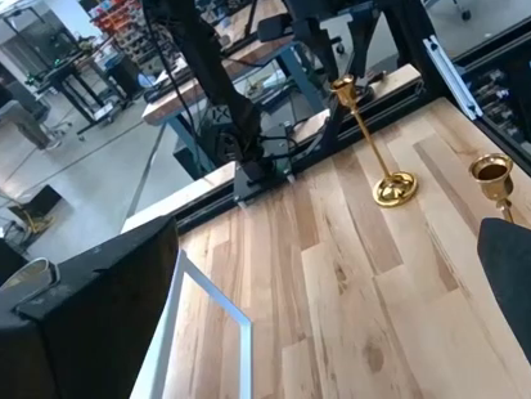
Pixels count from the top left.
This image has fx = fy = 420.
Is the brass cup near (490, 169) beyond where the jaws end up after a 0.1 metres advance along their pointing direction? yes
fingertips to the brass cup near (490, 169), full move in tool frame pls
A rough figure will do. right 14 centimetres, down 6 centimetres, forward 22 centimetres
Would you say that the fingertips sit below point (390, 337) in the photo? no
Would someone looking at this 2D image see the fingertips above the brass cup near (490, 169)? no
